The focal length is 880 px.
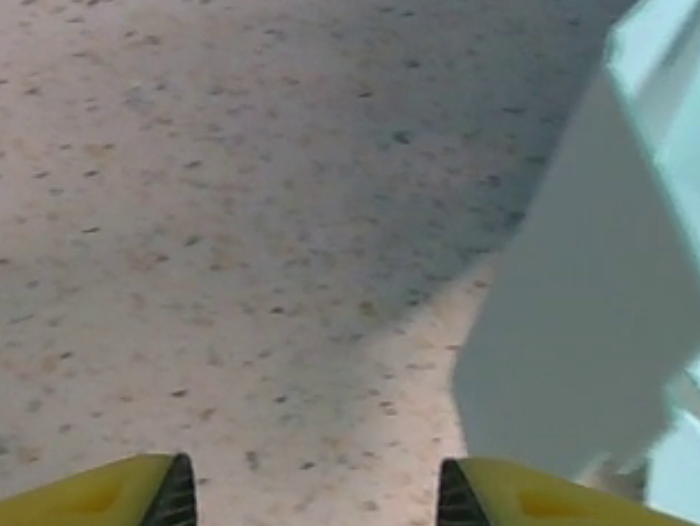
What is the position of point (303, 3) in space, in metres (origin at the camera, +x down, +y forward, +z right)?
(-0.076, 0.252, -0.014)

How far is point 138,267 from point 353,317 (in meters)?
0.054

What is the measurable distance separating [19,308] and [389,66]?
0.123 metres

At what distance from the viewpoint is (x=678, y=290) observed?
0.360 ft

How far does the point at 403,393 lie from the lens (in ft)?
0.713

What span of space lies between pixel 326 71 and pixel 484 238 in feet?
0.210

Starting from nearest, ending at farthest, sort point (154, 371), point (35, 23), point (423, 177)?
point (154, 371) < point (35, 23) < point (423, 177)

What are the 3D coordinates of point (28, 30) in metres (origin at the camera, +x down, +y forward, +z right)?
(-0.060, 0.220, -0.084)

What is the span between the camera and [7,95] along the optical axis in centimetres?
21.2

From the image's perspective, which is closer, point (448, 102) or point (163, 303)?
point (163, 303)

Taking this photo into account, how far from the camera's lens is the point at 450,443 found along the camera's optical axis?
21.7cm

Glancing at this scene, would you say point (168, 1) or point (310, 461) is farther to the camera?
point (168, 1)

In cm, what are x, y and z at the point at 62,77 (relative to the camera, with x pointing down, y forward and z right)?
(-4.7, 21.8, -7.4)

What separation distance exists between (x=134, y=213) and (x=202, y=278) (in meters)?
0.023

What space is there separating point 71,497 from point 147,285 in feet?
0.426

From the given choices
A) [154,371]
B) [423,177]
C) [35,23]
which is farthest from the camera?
[423,177]

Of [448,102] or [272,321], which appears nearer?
[272,321]

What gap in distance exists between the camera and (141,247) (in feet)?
0.687

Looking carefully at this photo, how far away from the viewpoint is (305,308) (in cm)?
21.7

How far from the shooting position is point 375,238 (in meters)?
0.231

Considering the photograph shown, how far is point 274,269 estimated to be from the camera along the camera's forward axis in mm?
218

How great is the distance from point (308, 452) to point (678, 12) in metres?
0.123

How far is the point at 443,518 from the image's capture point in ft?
0.315
